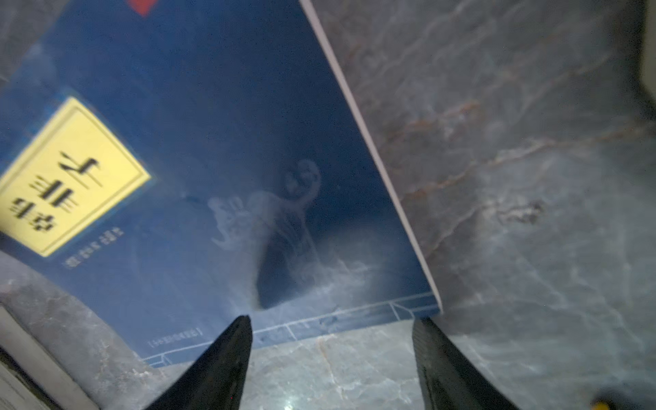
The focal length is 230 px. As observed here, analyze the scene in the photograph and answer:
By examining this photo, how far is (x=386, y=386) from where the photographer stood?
11.6 cm

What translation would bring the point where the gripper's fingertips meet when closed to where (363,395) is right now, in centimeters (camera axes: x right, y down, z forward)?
(1.9, 4.9, 2.9)

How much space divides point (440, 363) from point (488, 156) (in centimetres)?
6.1

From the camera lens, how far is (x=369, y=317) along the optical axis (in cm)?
9.5

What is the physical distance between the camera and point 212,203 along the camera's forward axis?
0.274ft

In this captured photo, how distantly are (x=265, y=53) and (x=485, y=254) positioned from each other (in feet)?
0.296

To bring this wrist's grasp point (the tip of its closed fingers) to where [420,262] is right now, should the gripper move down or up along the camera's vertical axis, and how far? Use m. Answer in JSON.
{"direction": "up", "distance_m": 0.030}

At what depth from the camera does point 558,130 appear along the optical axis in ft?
0.200

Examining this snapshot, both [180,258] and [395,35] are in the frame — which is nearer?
[395,35]

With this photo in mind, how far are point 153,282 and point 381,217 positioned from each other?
0.364 ft

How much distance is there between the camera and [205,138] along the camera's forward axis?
73mm

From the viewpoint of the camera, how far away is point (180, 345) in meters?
0.132

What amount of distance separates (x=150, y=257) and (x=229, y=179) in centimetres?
5.9

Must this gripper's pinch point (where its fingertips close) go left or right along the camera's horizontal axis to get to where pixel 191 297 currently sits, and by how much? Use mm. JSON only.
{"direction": "left", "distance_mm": 65}

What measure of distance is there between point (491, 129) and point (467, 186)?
1.6 centimetres

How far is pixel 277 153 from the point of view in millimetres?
72

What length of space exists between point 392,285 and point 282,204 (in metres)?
0.049

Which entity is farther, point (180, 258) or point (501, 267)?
point (180, 258)

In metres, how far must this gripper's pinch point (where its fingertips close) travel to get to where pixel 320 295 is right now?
0.014

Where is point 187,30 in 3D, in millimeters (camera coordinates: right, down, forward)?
(-38, -41, 60)

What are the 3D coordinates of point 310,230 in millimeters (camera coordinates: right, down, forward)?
(-7, 11, 82)

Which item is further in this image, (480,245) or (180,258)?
(180,258)

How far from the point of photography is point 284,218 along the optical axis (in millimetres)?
82

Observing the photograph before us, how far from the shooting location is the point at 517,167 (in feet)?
0.218

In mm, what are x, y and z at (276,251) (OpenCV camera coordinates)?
(-21, 19, 89)
